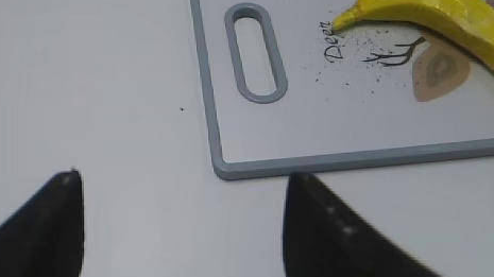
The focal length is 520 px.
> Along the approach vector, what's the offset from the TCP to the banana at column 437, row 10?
11.3in
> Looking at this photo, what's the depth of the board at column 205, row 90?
15.6in
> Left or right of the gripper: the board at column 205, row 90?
Right
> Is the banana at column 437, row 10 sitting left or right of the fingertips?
Right
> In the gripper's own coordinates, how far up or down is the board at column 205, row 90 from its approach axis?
Down: 3.3in
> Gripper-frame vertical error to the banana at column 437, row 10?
Down: 1.0in
